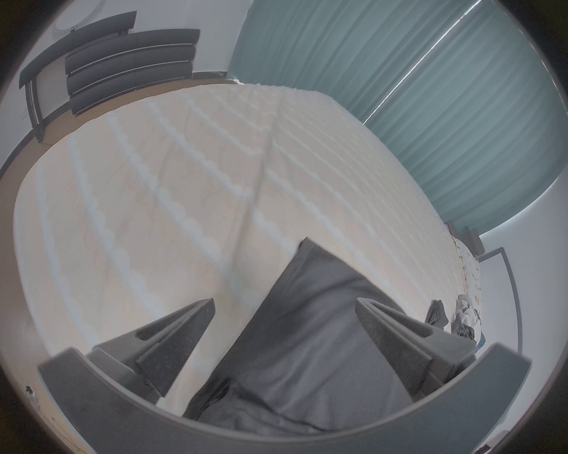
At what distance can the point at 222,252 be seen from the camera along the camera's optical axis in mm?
153

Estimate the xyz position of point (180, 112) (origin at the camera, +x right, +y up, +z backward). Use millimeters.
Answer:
(-194, 218, -215)

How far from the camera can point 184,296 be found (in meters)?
0.120

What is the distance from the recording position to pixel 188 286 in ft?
0.410

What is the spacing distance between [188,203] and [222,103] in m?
0.284

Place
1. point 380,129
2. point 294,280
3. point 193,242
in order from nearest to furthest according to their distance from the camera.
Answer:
point 193,242 < point 294,280 < point 380,129

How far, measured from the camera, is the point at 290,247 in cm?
19.3

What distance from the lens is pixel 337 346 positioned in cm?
15.0

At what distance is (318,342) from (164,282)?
172mm

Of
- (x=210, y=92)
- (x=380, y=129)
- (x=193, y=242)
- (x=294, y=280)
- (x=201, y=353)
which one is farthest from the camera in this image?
(x=380, y=129)

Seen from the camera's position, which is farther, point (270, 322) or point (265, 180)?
point (265, 180)

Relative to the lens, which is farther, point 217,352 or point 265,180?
point 265,180

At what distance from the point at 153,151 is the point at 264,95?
0.394 meters

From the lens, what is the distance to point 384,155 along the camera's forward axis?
2.220ft

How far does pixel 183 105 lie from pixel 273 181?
257 millimetres

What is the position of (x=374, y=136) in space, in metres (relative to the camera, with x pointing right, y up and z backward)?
(0.607, 0.600, -0.825)

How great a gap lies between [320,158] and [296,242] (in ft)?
0.754

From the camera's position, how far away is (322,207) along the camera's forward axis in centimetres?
25.1

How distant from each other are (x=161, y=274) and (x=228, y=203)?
0.357 ft

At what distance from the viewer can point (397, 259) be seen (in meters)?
0.297

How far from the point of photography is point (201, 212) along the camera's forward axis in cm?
16.2

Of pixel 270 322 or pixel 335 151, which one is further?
pixel 335 151

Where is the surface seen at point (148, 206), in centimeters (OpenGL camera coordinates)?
(-15.0, 2.3, -13.6)
